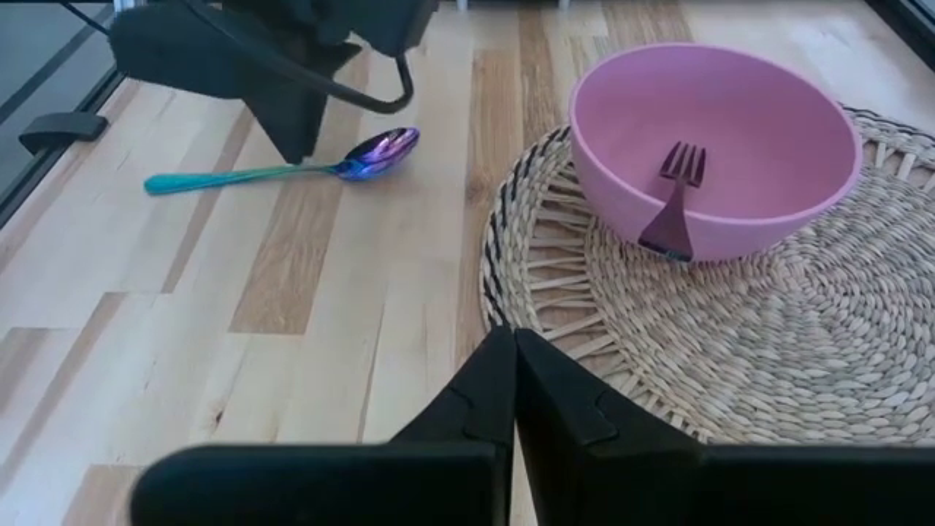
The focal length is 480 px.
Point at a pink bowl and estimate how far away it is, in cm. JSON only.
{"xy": [703, 95], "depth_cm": 31.0}
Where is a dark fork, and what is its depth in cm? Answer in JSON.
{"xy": [663, 238], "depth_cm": 23.7}
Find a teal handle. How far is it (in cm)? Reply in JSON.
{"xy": [167, 183], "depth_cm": 35.1}
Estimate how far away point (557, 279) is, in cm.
28.8
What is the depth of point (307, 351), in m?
0.27
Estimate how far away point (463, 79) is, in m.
0.42
